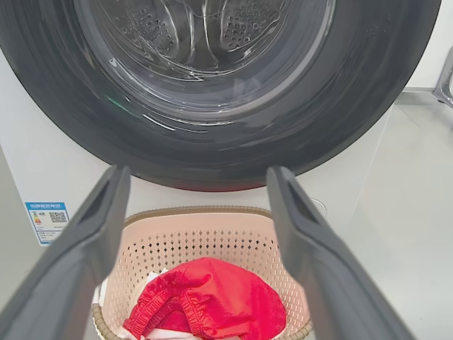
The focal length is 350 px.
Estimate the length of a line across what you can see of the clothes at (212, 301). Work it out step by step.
Physical size ≈ 20.7 cm
Endpoints: (137, 299), (283, 303)
Size in pixels = √((283 - 137)² + (303 - 299)²) = 146 px
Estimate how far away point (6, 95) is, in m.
0.45
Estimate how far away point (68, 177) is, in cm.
52.1
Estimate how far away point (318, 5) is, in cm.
39.4
